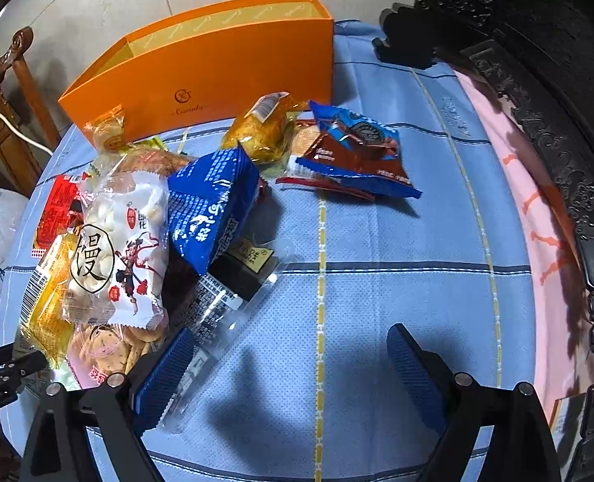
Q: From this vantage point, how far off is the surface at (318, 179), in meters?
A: around 0.203m
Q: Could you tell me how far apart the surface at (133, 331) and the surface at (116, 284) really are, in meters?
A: around 0.031m
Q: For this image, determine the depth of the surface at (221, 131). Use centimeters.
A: around 25.8cm
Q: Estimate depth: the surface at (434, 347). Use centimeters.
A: around 15.7cm
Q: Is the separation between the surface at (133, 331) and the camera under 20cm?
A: yep
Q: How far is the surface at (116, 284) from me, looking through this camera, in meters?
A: around 0.113m
